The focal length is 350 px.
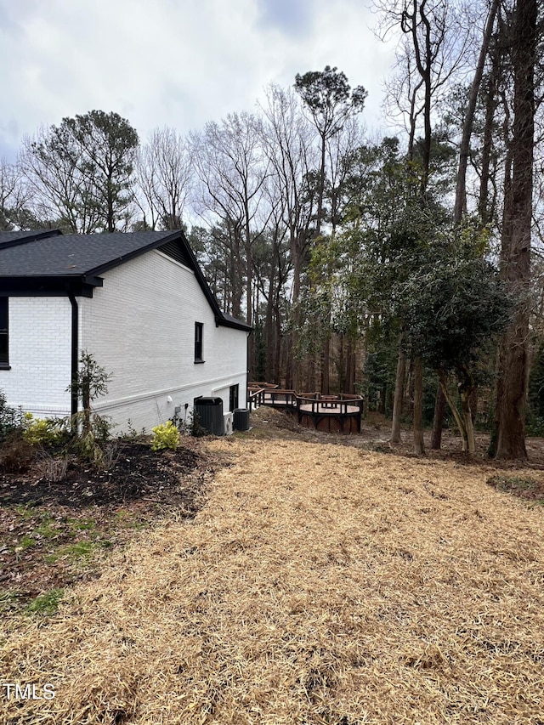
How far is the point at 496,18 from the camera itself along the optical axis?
8008 mm

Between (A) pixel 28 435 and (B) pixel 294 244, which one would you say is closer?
(A) pixel 28 435

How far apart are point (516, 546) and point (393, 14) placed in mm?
12361

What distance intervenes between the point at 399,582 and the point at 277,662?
118cm

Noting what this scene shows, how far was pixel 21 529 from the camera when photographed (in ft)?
10.5

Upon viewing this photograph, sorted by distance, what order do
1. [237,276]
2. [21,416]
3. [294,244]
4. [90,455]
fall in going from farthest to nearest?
[237,276] > [294,244] > [21,416] > [90,455]

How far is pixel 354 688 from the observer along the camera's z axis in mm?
1744

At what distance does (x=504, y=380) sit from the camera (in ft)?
25.3

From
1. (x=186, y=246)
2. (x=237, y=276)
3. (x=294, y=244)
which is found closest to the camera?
(x=186, y=246)

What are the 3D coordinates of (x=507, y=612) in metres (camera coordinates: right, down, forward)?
(1.56, 1.66, 2.32)

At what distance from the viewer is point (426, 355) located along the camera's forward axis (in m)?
7.17

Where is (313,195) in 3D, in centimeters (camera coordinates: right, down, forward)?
(229, -924, 1941)

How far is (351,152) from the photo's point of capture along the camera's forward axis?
17312 mm

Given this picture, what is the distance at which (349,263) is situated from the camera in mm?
8898

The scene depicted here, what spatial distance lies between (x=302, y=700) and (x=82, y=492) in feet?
10.9

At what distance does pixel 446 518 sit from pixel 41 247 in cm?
931

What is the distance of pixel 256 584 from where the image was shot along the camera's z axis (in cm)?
253

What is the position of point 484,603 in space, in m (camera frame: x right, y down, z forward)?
(1.46, 1.66, 2.40)

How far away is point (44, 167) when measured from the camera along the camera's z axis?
674 inches

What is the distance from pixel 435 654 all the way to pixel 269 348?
21852 millimetres

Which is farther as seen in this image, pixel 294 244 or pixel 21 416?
pixel 294 244

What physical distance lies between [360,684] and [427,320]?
6.14 m

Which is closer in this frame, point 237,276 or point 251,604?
point 251,604
